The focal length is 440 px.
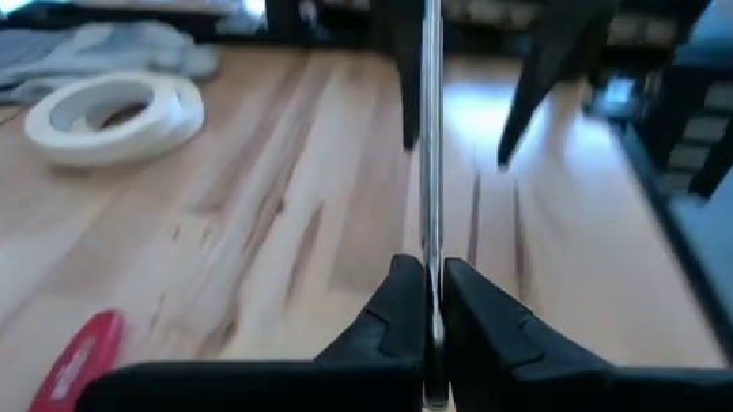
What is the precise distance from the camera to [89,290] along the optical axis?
28.1 cm

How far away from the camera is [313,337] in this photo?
254 mm

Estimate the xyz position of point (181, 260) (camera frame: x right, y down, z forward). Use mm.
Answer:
(-124, 37, 299)

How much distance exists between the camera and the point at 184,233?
0.318 meters

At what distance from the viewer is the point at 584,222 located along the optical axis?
32.0 centimetres

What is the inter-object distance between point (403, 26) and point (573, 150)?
26.5 cm

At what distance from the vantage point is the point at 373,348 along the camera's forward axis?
0.063 metres

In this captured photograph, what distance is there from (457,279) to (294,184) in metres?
0.280

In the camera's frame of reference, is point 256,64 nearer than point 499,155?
No

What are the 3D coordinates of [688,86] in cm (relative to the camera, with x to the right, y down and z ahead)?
(36.8, -13.7, 48.5)

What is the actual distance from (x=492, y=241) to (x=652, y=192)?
0.150 metres

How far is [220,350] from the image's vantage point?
0.818 ft

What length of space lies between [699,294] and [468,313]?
277 mm

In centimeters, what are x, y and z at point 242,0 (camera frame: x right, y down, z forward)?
(-17.9, -29.8, 64.1)

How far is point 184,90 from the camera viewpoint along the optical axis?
0.409 meters

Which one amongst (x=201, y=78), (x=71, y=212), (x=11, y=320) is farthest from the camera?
(x=201, y=78)

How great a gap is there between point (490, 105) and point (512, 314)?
1.345 feet

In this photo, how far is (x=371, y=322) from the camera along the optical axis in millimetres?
72

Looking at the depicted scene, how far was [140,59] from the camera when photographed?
475 millimetres

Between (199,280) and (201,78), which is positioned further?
(201,78)

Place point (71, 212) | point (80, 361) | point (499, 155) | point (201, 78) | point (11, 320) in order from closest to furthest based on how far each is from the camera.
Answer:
point (499, 155) → point (80, 361) → point (11, 320) → point (71, 212) → point (201, 78)

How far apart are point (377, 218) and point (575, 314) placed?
0.483 ft

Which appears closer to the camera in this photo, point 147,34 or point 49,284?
point 49,284
